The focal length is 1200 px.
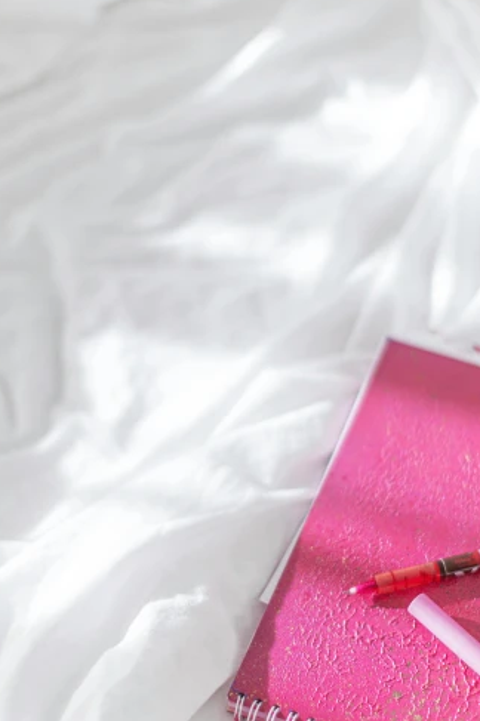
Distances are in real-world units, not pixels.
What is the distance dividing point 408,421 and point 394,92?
340 millimetres

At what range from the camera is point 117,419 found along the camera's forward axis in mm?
898

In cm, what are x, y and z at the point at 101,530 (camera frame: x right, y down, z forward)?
(-9, 12, 81)

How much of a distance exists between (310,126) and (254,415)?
0.31 meters

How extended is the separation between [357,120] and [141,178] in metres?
0.20

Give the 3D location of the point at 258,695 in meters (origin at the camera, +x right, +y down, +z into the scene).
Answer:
(0.01, 0.21, 0.76)

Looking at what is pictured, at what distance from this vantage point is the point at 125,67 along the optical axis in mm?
1095

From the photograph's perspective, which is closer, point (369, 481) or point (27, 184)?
point (369, 481)

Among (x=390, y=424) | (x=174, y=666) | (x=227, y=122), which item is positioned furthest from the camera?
(x=227, y=122)

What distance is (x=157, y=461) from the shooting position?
2.83ft

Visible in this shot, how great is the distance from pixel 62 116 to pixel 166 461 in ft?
1.20

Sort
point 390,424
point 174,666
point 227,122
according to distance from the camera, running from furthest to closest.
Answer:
point 227,122 → point 390,424 → point 174,666

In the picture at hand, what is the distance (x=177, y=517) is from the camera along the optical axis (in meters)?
0.82

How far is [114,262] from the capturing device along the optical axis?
99 cm

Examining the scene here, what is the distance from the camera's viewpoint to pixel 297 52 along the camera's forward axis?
1.10 metres

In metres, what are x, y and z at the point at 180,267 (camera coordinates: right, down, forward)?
(-0.05, -0.08, 0.99)

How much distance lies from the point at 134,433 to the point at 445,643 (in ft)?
0.90

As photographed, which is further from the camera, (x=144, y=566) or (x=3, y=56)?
(x=3, y=56)

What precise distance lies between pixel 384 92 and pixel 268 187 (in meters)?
0.15

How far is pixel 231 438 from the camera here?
858 millimetres

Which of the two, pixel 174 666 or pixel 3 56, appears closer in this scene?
pixel 174 666

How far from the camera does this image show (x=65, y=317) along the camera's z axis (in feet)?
3.13

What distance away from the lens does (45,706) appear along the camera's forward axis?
742 mm
